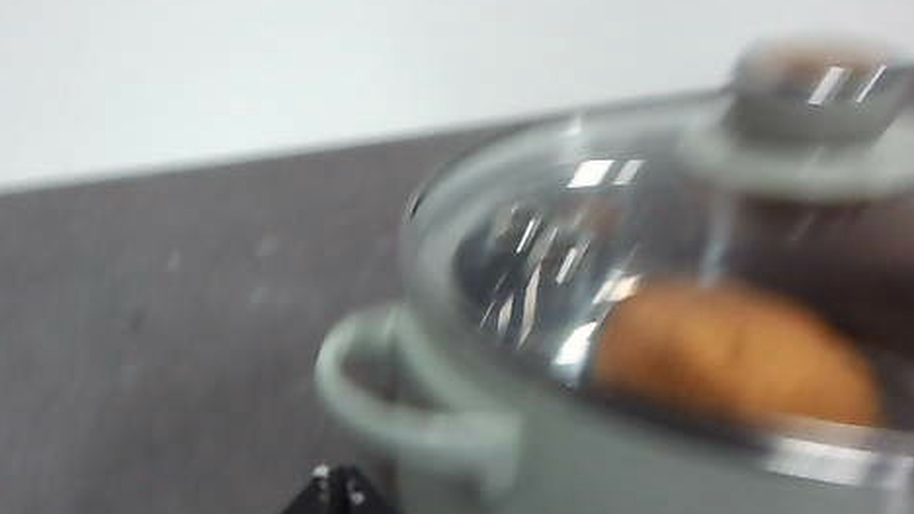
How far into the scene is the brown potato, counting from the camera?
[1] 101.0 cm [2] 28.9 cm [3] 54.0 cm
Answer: [2] 28.9 cm
